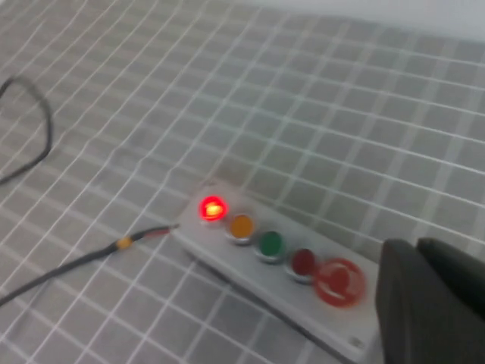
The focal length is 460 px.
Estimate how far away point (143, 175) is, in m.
0.59
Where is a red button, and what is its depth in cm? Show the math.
Position in the image: (339, 282)
Endpoints: (314, 283), (365, 283)
Size in pixels = 365 − 314 = 51 px
Real size ≈ 4.2 cm
Depth = focal length × real size / size in pixels = 460 × 4.2 / 51 = 37.9 cm
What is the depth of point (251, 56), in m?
0.69
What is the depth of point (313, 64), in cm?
64.5
